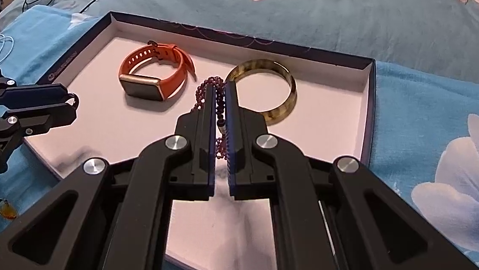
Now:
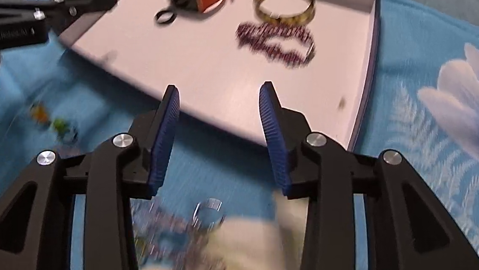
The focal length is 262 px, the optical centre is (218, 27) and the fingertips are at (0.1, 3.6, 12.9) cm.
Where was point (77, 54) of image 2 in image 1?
[35, 156]
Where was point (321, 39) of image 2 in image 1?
[304, 135]
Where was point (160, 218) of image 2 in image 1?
out of view
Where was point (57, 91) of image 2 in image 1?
[21, 187]
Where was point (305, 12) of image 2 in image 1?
[284, 103]
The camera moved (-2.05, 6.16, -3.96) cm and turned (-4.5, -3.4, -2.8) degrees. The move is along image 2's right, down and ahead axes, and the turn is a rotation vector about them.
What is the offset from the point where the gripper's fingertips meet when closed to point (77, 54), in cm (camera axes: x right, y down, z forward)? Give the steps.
In image 1: (35, 156)
Lens distortion: too large to triangulate
Depth by eye ≈ 23.9 cm
Right of the camera ≈ -14.4 cm
Down from the camera ≈ 2.8 cm
From the fingertips = (right, down, depth) - fingertips = (-14.4, 2.8, 23.9) - (0.1, 3.6, 12.9) = (-14.5, -0.8, 11.0) cm
Between the fingers? no
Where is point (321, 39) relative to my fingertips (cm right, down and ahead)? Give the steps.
In image 1: (304, 135)
Lens distortion: too large to triangulate
Depth by eye ≈ 22.2 cm
Right of the camera ≈ 9.3 cm
Down from the camera ≈ 1.1 cm
From the fingertips = (right, down, depth) - fingertips = (9.3, 1.1, 22.2) - (0.1, 3.6, 12.9) = (9.2, -2.5, 9.3) cm
Between the fingers? no
